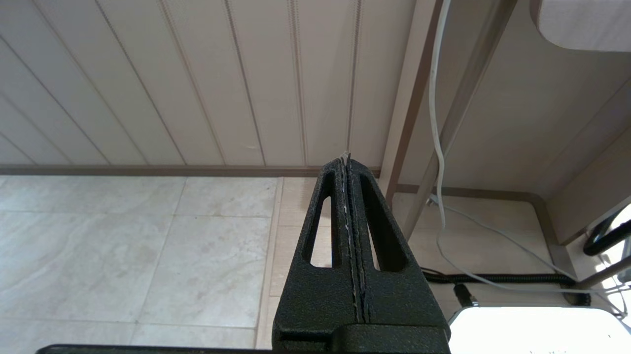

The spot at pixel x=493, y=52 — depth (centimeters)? 33.0
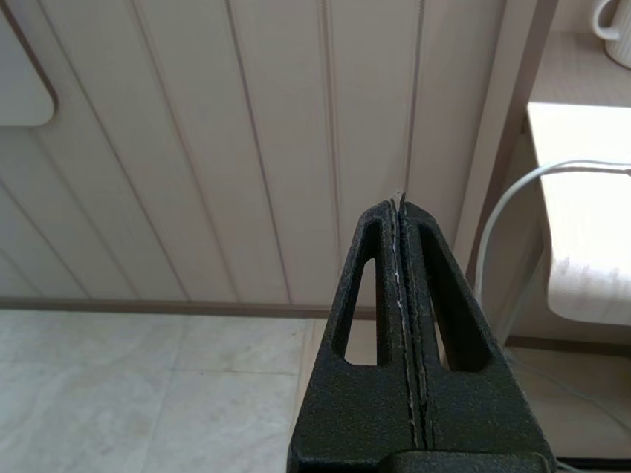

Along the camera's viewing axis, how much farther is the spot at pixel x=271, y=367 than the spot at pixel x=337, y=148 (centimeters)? 31.7
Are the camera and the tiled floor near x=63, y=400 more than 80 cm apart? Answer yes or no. yes
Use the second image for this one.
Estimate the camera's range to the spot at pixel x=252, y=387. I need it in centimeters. 107.0
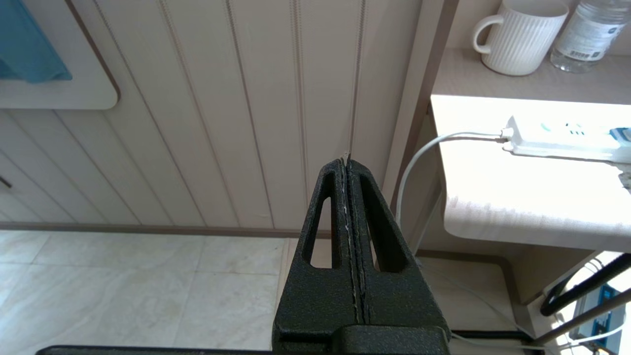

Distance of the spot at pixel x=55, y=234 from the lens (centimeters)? 119.2
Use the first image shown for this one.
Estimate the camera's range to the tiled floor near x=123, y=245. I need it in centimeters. 86.9
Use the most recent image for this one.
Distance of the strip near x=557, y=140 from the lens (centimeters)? 38.9
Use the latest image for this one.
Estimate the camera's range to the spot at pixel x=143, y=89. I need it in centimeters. 71.6
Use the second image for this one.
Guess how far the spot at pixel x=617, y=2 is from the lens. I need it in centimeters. 48.4
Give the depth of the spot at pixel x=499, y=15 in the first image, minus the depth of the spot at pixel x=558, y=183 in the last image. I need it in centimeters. -8.1
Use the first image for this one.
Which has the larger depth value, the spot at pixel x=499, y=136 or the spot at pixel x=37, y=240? spot at pixel x=37, y=240
